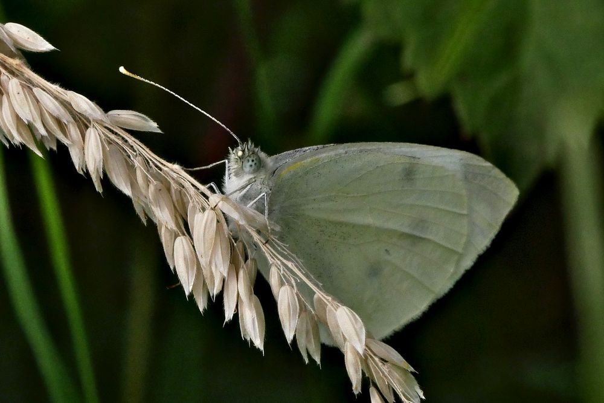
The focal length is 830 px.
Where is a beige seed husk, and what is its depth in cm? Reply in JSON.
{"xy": [93, 156], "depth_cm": 6.8}
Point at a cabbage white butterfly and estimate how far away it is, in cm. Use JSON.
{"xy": [376, 219], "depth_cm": 9.1}
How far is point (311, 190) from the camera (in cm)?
8.7
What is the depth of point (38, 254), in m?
0.099
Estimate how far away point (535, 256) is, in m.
0.108
